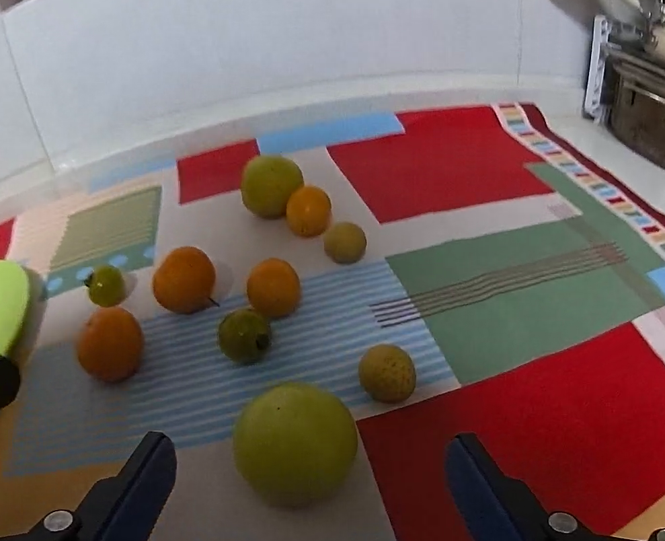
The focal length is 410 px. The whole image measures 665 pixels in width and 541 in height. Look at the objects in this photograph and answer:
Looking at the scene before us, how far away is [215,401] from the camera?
197mm

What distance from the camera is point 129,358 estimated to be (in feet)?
0.662

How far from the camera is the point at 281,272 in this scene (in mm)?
232

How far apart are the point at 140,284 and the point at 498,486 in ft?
0.886

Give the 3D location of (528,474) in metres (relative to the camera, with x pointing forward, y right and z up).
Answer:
(0.154, 0.090, -0.088)

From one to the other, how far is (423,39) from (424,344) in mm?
386

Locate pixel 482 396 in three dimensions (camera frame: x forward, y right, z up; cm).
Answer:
(18.9, 7.5, -6.1)

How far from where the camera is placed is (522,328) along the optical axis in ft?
0.725

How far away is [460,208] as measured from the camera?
12.65 inches

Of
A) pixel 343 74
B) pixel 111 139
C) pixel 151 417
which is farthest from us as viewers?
pixel 343 74

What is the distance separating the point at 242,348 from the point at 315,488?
3.48 inches

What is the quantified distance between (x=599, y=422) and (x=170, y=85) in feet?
1.527

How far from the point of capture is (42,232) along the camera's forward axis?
0.361m

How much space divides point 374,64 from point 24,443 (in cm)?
48.4

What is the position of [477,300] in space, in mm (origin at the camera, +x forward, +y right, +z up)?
(241, 88, -17)

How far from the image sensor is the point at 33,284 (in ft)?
0.967

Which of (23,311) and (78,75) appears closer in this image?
(23,311)

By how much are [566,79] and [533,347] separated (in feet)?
1.659

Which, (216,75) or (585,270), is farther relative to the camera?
(216,75)

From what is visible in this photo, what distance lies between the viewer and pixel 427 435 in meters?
0.176

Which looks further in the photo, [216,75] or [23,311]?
[216,75]

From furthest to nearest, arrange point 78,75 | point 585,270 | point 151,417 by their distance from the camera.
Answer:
point 78,75
point 585,270
point 151,417

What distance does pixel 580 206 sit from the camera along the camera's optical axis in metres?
0.322
